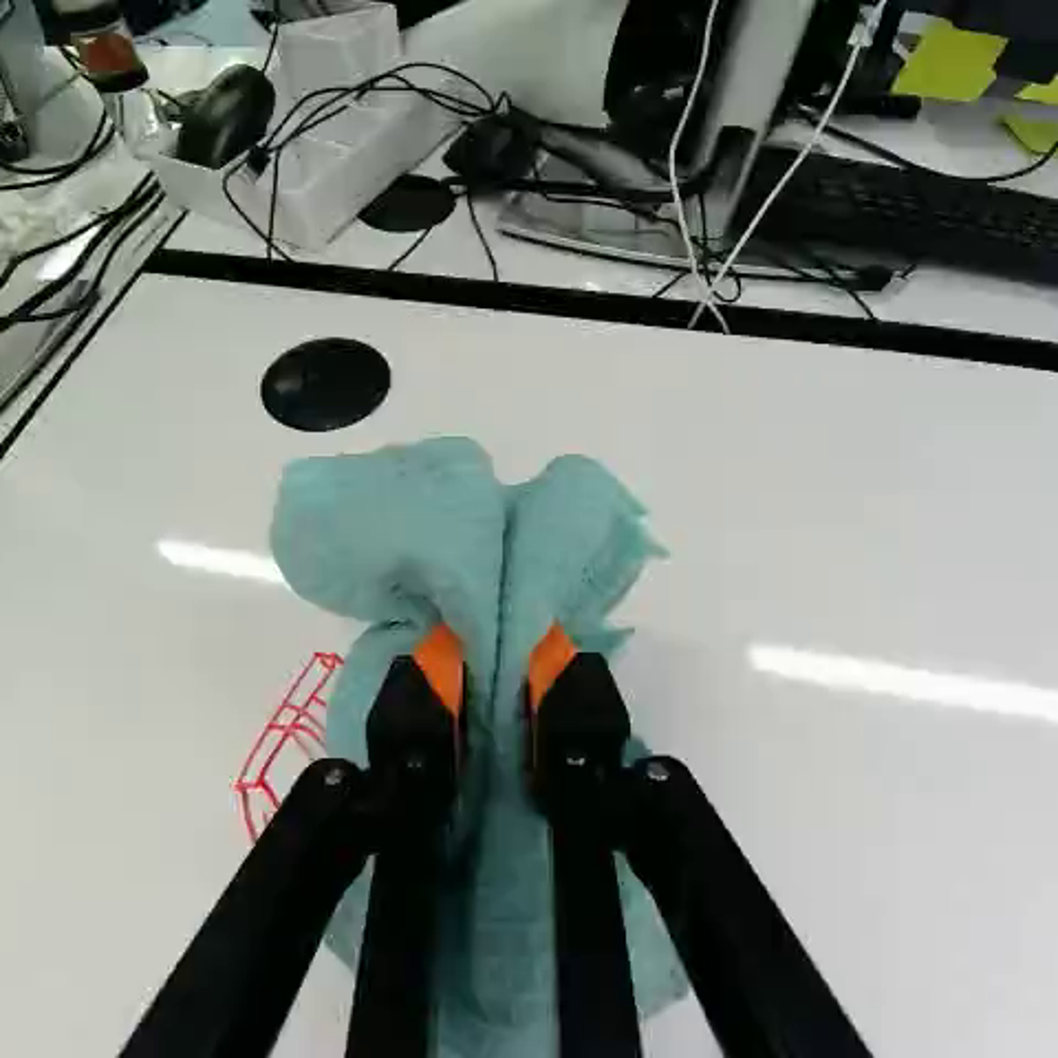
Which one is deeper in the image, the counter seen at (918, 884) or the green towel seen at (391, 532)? the counter
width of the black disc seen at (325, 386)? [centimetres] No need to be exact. approximately 9 centimetres
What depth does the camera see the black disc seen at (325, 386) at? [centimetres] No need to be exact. approximately 35 centimetres
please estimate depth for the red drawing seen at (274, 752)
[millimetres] approximately 240 millimetres
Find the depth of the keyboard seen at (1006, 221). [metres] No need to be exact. approximately 0.41 metres
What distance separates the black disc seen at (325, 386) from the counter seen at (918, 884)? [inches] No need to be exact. approximately 16 inches
